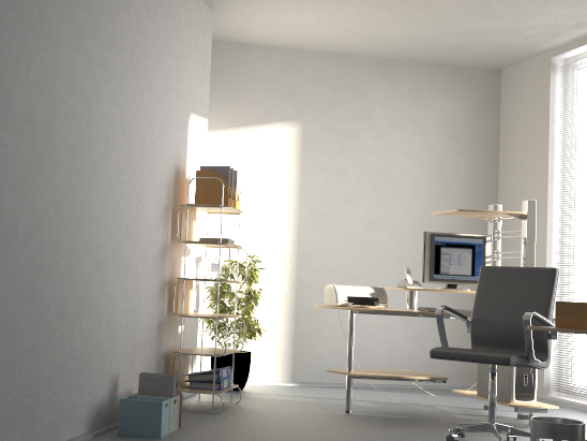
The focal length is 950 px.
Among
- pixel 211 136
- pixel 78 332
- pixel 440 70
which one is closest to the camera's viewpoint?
pixel 78 332

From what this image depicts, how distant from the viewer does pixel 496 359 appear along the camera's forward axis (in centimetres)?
539

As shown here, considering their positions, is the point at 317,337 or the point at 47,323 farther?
the point at 317,337

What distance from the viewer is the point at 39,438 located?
4349 mm

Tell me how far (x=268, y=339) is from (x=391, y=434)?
2.63 m

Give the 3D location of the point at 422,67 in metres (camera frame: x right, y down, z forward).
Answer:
(1.18, -1.42, 8.95)

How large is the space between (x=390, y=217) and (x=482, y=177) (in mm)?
1006

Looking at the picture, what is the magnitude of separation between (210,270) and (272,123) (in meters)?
2.26

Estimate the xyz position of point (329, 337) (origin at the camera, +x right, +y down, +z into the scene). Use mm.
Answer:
(312, 1036, 8526)

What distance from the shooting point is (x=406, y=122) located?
887cm

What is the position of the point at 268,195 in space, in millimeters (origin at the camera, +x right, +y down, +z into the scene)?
(-226, -218, 8416)

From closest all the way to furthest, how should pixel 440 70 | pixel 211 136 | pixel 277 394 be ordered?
1. pixel 277 394
2. pixel 211 136
3. pixel 440 70

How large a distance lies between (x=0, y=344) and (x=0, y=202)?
603 millimetres

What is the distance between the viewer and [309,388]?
816cm

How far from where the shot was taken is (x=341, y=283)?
8.59 metres

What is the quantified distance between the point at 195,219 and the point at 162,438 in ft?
6.90

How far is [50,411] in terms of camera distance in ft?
14.7

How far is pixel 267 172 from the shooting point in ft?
27.6

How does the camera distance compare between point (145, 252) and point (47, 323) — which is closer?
point (47, 323)

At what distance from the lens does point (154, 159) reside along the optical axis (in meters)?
6.05

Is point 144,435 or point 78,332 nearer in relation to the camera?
point 78,332

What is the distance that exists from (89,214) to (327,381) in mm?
4099

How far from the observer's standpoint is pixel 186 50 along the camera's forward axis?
675 centimetres
